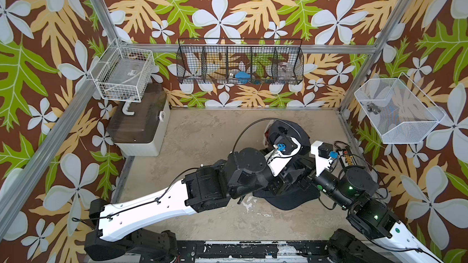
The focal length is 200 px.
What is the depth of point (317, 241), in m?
0.79
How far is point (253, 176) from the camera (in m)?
0.39
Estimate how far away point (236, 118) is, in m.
1.20
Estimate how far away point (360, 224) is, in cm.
48.5
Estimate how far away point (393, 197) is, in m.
0.87
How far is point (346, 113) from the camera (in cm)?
126.2
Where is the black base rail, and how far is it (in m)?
(316, 251), 0.758 m
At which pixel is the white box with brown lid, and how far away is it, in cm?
(136, 128), 93.6 cm
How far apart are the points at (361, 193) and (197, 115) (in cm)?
92.6
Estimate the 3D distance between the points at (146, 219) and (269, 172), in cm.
27.4
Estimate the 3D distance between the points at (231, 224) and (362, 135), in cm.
82.2
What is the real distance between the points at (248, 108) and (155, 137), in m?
0.59
